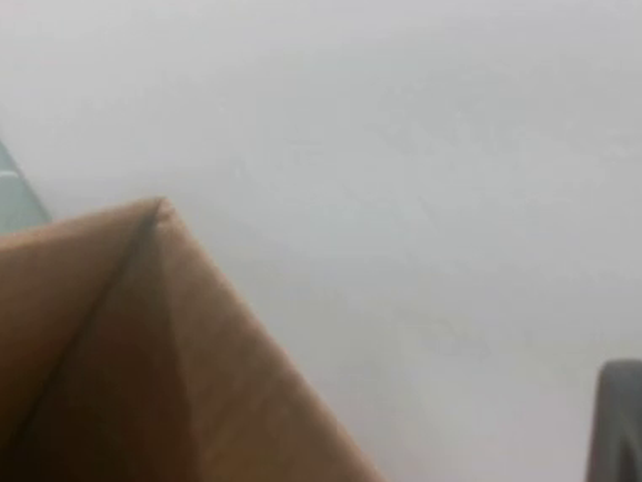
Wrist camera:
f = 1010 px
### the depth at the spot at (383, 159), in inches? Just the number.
14.8

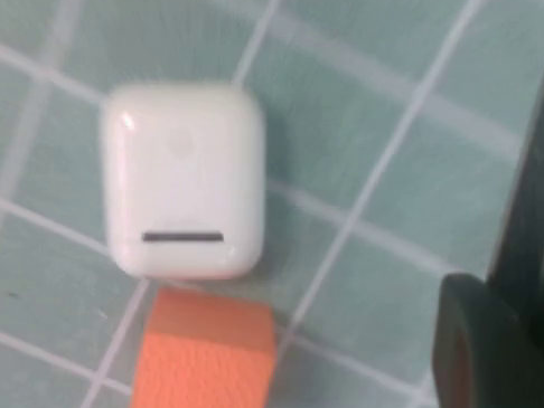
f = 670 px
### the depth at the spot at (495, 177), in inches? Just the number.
8.5

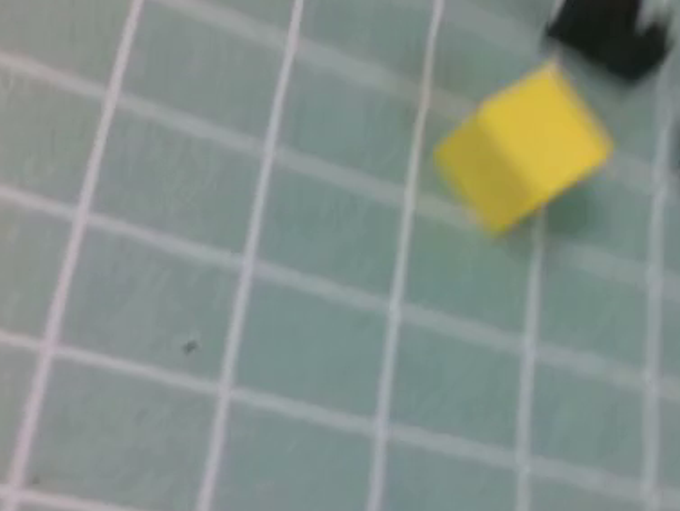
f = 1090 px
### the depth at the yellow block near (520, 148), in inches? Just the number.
13.7

